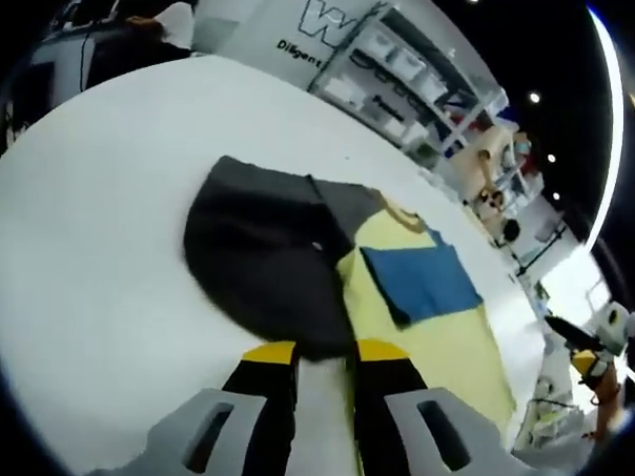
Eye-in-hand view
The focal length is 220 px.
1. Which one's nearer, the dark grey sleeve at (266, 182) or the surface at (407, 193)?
The dark grey sleeve at (266, 182).
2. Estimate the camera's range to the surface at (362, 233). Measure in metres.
0.246 metres.
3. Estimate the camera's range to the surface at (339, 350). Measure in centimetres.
12.9 centimetres.
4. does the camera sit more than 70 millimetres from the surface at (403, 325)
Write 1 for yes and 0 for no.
1
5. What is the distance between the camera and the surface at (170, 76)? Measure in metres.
0.278 metres.
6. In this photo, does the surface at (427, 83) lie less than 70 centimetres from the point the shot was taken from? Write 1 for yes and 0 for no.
0
